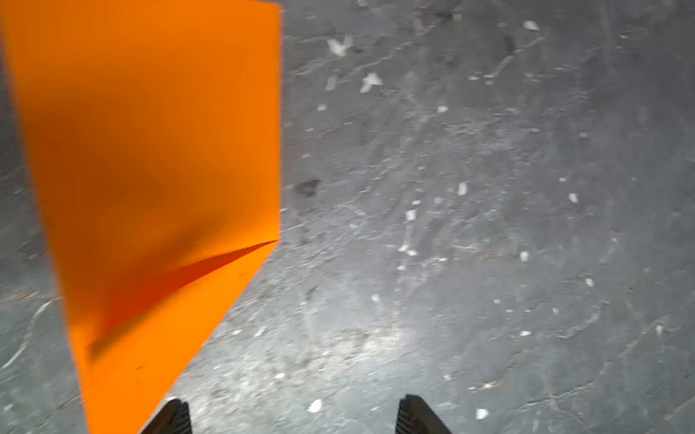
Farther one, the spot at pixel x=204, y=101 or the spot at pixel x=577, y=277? the spot at pixel x=577, y=277
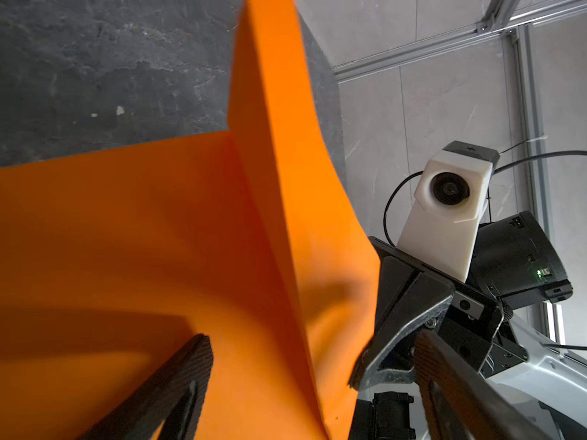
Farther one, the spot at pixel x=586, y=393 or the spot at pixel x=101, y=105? the spot at pixel x=586, y=393
